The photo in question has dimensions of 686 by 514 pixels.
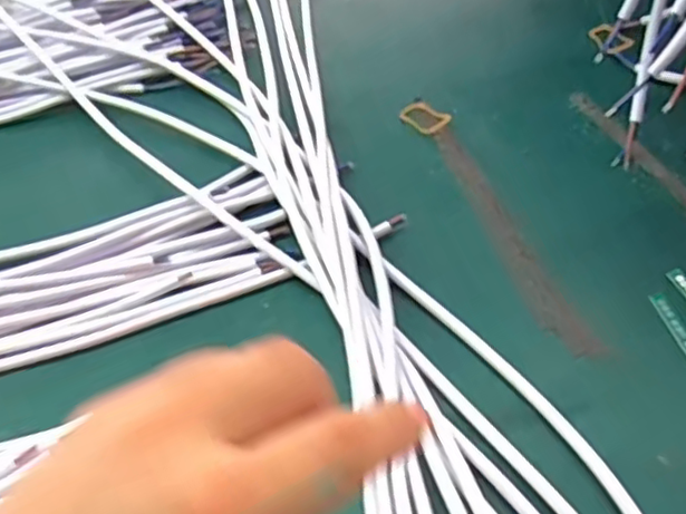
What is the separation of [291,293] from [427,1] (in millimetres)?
315

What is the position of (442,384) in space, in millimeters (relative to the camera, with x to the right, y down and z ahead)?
(48, 61, 329)

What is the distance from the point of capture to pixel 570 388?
0.319m

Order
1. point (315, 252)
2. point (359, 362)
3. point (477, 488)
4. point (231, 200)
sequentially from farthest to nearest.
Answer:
point (231, 200) → point (315, 252) → point (359, 362) → point (477, 488)

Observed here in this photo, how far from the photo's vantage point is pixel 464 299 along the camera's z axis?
1.177ft

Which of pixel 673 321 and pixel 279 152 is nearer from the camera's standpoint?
pixel 673 321

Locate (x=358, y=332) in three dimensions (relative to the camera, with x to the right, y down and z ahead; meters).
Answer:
(0.008, 0.038, 0.343)

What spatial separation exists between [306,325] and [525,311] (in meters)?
0.114

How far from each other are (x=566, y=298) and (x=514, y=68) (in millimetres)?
219

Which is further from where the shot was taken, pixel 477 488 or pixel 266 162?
pixel 266 162

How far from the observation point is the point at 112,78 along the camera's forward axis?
1.736ft

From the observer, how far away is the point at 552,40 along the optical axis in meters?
0.515

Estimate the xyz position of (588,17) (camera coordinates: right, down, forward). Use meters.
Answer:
(0.189, -0.184, 0.520)

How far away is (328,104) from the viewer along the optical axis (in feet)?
1.594

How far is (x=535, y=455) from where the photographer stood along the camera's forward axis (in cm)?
30.0

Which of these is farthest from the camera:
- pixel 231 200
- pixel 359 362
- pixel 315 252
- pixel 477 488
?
pixel 231 200

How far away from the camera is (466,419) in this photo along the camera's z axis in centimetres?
31.6

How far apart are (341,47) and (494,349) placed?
11.65 inches

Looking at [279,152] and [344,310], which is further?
[279,152]

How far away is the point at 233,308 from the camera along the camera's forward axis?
1.262 feet

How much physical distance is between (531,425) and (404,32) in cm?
35.0

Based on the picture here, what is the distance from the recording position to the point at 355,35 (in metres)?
0.543

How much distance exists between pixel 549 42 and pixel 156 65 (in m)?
0.298
